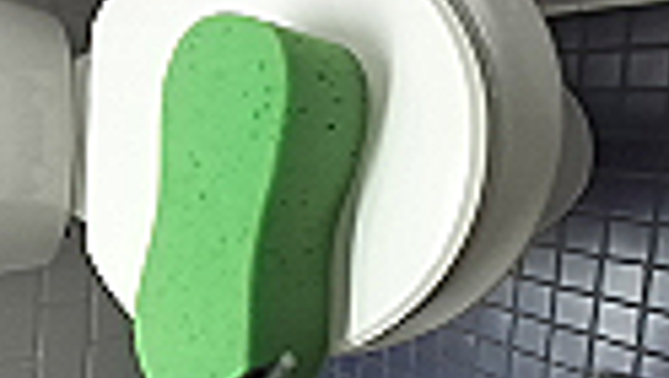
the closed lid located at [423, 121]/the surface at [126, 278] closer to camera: The closed lid located at [423, 121].
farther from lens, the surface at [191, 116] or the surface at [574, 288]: The surface at [574, 288].
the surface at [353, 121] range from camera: 262 millimeters.
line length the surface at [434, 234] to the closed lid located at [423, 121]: 60 millimeters.
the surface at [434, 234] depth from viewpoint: 244 millimeters.
